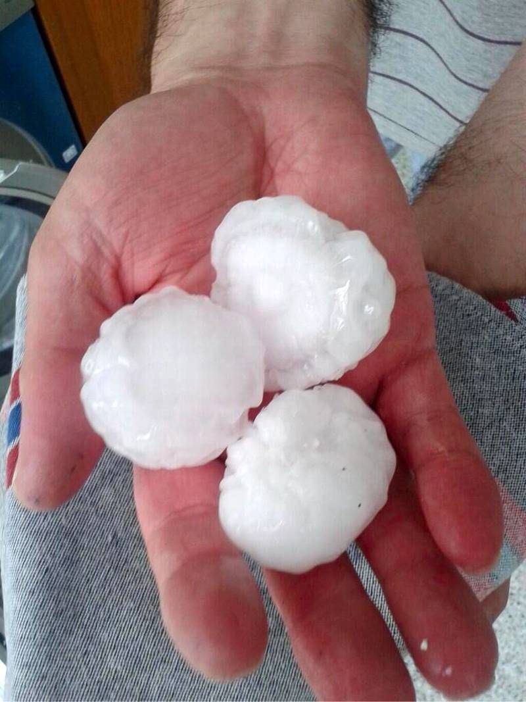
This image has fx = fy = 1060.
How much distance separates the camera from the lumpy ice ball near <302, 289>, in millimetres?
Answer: 257 millimetres.
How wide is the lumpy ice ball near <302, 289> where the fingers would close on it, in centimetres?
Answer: 4.8 centimetres.
